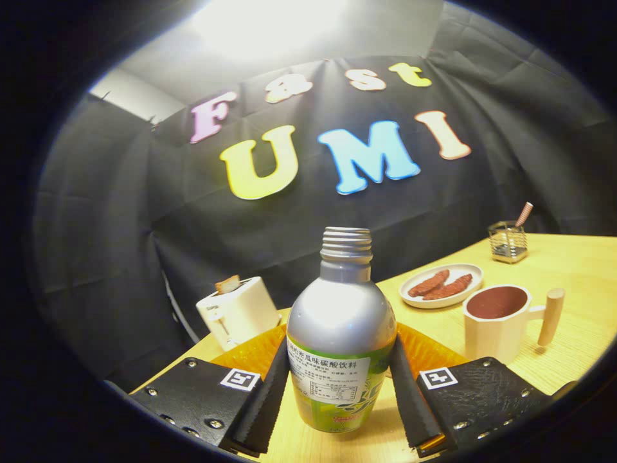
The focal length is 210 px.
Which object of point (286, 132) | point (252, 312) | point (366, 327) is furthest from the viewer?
point (286, 132)

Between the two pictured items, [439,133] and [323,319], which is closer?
[323,319]

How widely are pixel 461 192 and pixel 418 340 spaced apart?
78.6 cm

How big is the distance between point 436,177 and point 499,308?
65.7 cm

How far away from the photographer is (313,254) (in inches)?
26.80

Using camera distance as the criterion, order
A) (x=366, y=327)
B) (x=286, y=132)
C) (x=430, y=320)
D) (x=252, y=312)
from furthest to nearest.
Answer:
(x=286, y=132) → (x=252, y=312) → (x=430, y=320) → (x=366, y=327)

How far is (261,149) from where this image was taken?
2.438 feet

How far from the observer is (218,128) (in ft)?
2.611

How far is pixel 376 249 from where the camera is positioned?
656mm

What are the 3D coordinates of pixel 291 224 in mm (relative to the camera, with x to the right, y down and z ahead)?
(-57, -26, 698)

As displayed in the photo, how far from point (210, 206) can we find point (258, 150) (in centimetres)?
30.2

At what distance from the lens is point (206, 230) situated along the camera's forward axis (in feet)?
2.411

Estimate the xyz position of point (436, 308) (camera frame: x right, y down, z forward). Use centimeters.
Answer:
(23.6, 16.7, 32.0)

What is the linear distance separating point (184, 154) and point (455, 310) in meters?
1.141

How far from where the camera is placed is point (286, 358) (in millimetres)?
100

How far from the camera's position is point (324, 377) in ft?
0.273

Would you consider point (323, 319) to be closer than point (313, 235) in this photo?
Yes

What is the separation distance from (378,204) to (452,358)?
64.6 centimetres

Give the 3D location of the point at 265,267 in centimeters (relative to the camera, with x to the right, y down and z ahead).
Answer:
(-14.8, 13.9, 69.8)

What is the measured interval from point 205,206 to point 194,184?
0.131 m

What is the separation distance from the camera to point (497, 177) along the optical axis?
61.4 centimetres

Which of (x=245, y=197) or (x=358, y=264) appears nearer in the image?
(x=358, y=264)

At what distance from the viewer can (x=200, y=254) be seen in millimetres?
734
